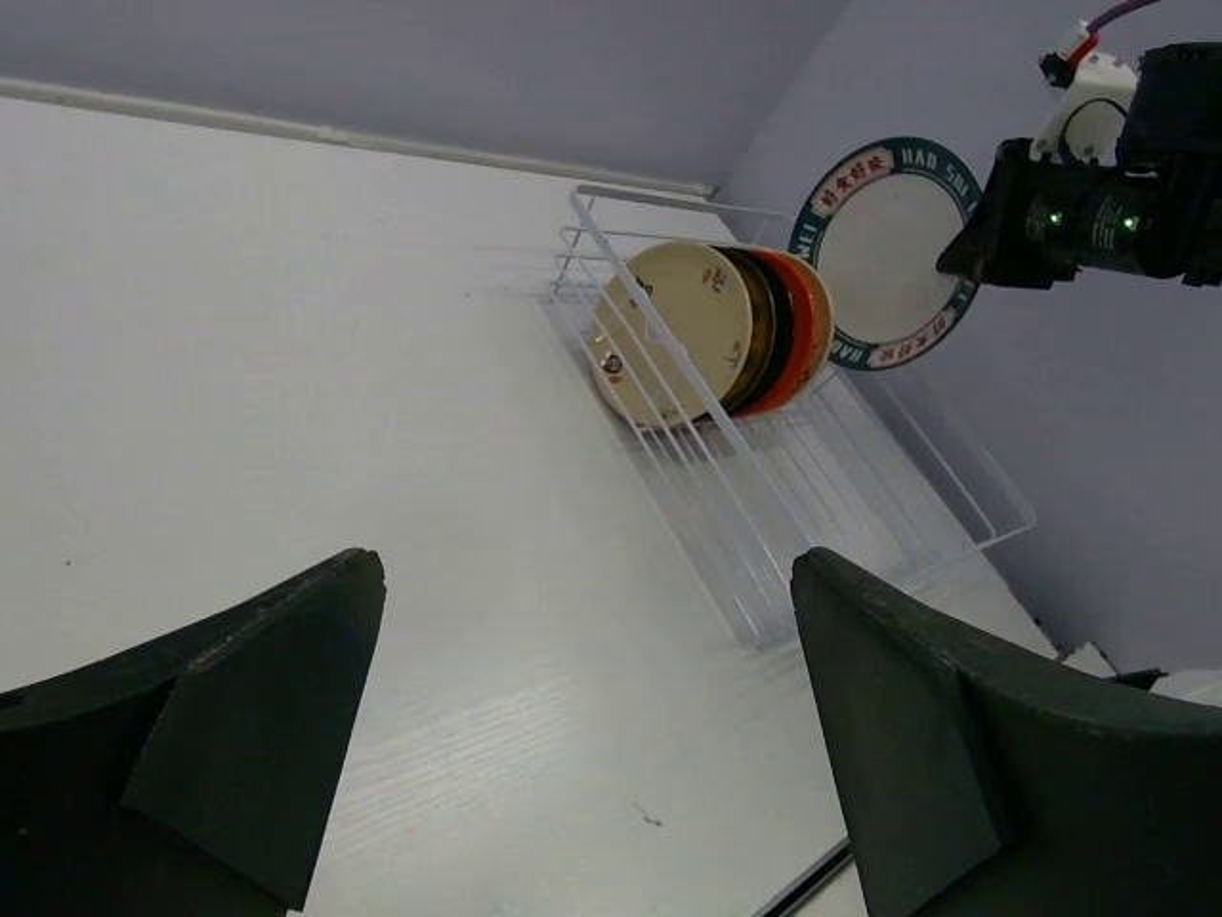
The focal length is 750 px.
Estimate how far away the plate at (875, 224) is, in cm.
66.1
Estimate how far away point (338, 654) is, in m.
0.124
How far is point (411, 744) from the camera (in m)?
0.394
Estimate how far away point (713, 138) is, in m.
0.972
